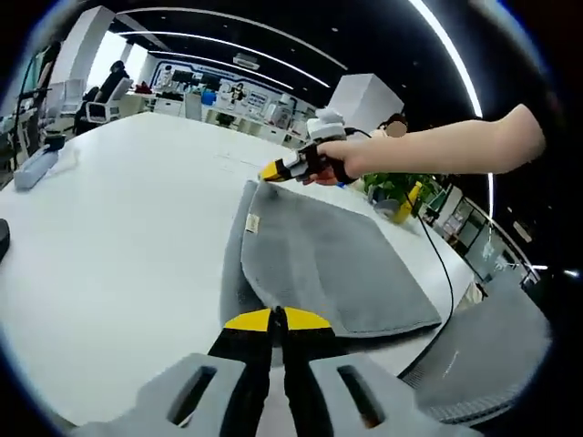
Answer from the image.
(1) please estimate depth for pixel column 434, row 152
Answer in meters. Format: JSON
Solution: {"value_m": 0.193}
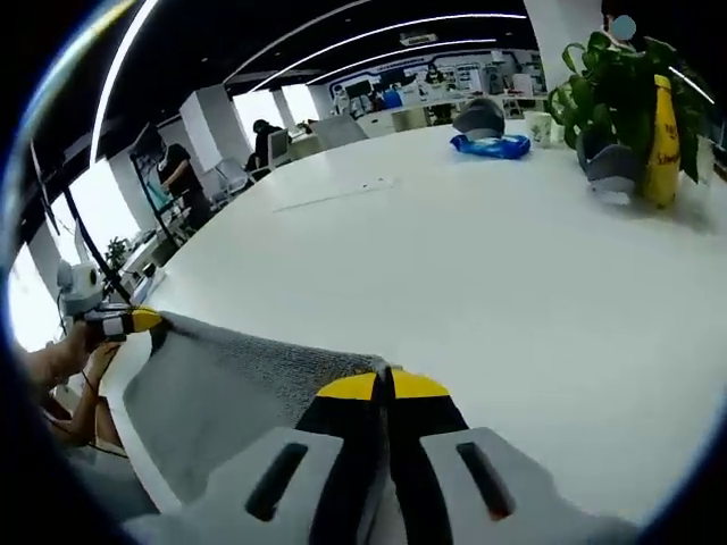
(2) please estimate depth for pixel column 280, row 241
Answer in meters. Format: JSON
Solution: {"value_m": 0.362}
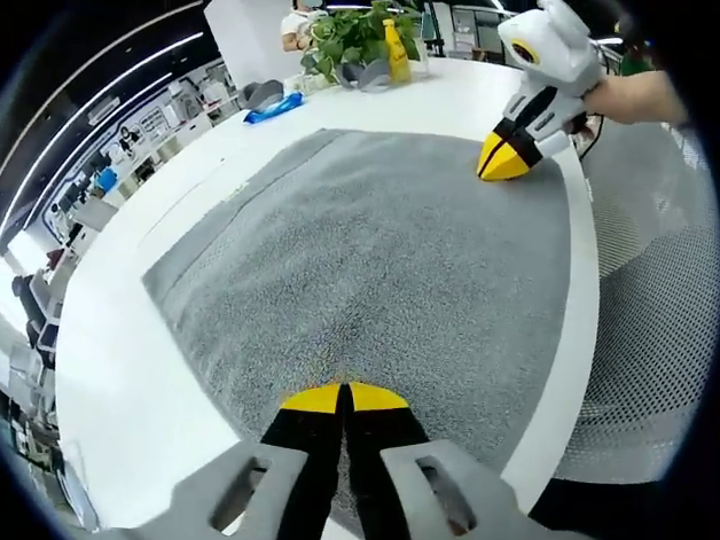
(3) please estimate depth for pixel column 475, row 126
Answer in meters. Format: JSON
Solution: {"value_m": 0.284}
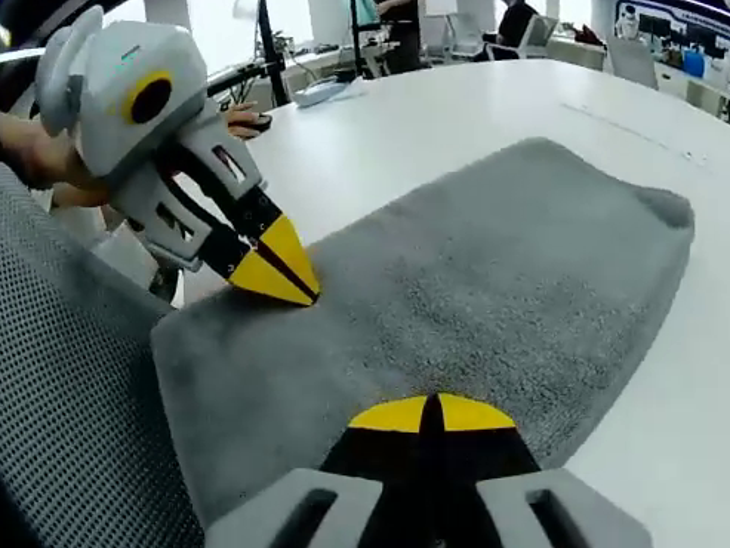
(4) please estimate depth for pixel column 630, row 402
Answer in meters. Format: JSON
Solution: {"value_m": 0.094}
